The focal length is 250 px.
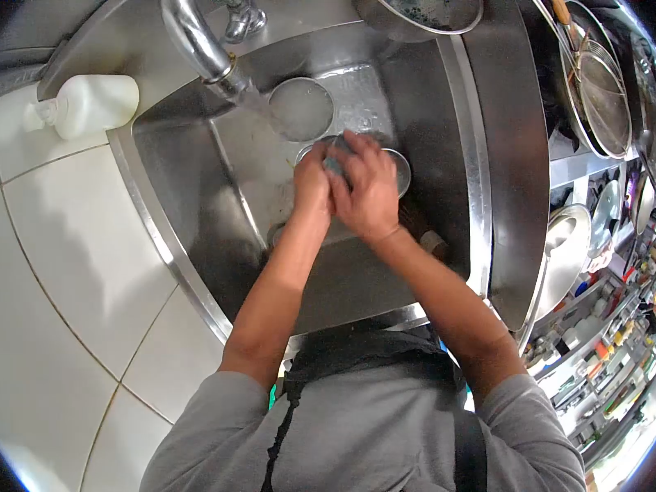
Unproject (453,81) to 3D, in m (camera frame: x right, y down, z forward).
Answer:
(0.196, -0.251, 0.289)

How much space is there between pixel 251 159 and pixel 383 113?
1.292ft

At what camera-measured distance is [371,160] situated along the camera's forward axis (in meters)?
0.35

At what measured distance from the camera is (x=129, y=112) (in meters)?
0.27

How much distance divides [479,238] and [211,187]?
1.988ft

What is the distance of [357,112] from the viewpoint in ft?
2.03

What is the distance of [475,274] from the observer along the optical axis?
46.9cm

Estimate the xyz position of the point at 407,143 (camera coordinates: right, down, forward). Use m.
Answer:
(0.215, -0.275, 0.617)

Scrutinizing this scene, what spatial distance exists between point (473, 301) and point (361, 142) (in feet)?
0.92

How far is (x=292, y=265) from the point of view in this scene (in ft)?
1.17

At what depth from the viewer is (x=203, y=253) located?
1.543 ft

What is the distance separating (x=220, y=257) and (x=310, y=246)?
0.28 meters

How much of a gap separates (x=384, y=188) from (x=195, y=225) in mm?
372

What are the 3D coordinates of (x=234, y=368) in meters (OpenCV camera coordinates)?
(-0.127, 0.169, 0.301)

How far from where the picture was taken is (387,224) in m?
0.36

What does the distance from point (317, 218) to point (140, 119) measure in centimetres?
35.5

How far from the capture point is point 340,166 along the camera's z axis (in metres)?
0.35

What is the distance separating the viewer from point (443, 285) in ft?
1.04
